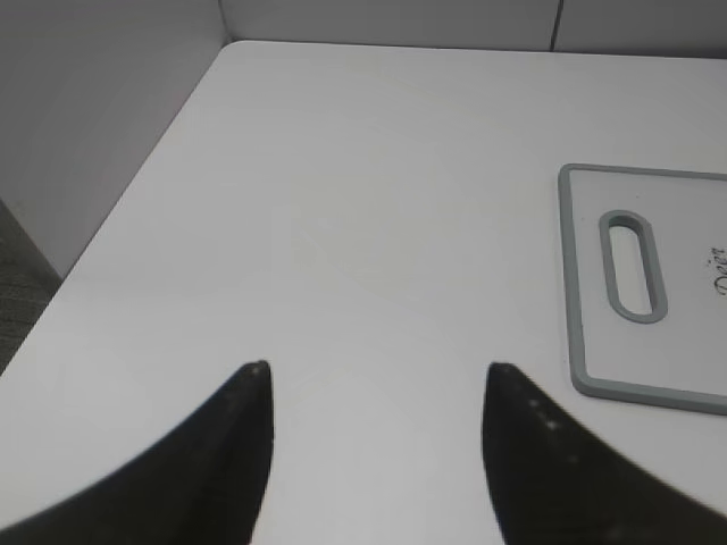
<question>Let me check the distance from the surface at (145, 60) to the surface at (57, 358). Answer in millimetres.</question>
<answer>Best guess: 292 millimetres.</answer>
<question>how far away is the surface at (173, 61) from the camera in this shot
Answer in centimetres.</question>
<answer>Around 58.3 centimetres.</answer>
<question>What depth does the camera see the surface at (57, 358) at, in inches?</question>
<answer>It's about 15.9 inches away.</answer>
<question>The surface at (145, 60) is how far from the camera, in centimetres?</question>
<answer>Somewhere near 53.7 centimetres.</answer>
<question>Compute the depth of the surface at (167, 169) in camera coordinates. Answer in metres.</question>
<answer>Depth: 0.541 metres.</answer>
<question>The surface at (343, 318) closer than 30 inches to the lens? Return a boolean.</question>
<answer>true</answer>
